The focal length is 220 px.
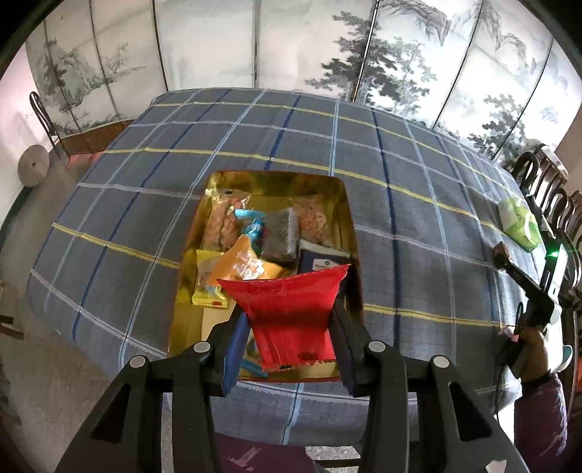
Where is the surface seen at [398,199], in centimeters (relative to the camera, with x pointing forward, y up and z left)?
(34.3, 8.1, -18.4)

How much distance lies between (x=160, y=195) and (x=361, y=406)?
401 mm

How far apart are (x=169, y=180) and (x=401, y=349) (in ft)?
1.391

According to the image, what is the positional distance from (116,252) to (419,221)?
0.476m

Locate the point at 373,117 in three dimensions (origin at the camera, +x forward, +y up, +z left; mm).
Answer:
(496, 346, -222)

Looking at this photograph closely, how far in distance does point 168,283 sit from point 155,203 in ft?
0.468

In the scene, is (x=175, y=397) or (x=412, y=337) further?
(x=412, y=337)

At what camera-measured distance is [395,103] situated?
86.1 centimetres

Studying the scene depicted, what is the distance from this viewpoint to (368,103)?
2.917 ft

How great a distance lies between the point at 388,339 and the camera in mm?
229

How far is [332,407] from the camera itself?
189 millimetres

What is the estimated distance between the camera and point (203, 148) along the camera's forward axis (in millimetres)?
373

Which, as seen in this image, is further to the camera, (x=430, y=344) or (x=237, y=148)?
(x=237, y=148)

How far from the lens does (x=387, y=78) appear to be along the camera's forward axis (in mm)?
749

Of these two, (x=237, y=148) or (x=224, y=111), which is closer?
(x=237, y=148)

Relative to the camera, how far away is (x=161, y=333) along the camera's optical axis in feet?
0.699

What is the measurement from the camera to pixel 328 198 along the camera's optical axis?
1.021 ft

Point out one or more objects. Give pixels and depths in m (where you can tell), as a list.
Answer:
- red snack packet (291, 313)
- painted folding screen (291, 47)
- blue-wrapped sweet (251, 224): 0.261 m
- orange bag (244, 267): 0.215 m
- dark bar (279, 237): 0.247 m
- gold tin (276, 184): 0.295 m
